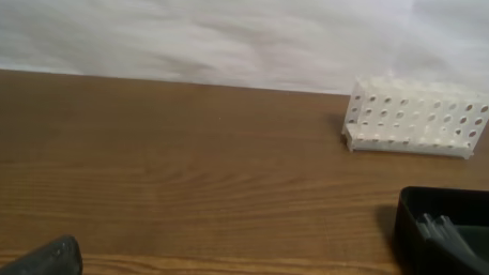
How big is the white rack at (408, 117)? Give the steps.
True size ≈ 18.9 cm
Edges: (347, 113), (486, 122)
Size in pixels = √((486 − 347)² + (122 − 113)²) = 139 px
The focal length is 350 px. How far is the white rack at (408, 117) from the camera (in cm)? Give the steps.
Distance = focal length × true size ÷ size in pixels = 350 × 18.9 ÷ 139 = 47.6 cm
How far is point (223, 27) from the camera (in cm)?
58.1
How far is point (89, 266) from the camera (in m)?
0.285
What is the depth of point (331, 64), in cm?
61.8
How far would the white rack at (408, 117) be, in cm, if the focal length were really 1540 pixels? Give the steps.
Distance = focal length × true size ÷ size in pixels = 1540 × 18.9 ÷ 139 = 209.4 cm
